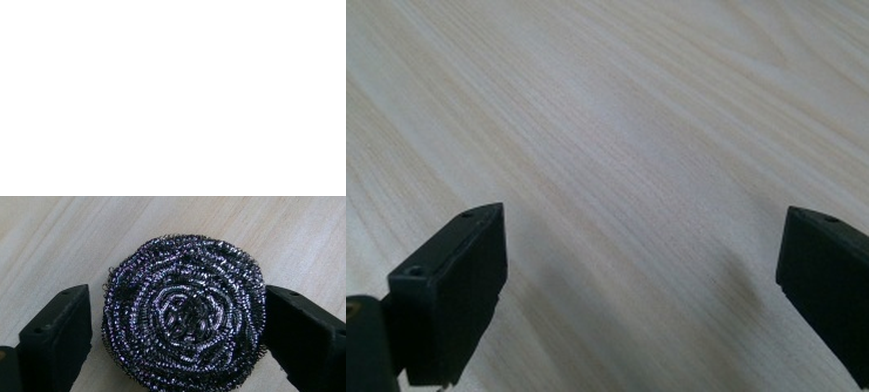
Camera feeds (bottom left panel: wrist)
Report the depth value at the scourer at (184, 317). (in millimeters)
83 mm.

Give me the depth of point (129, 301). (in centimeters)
8.5 cm.

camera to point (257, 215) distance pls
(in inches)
5.1 in.

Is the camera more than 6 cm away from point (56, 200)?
Yep.

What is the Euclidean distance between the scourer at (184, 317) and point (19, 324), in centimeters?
8.0 cm.

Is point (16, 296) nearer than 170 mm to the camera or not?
Yep.

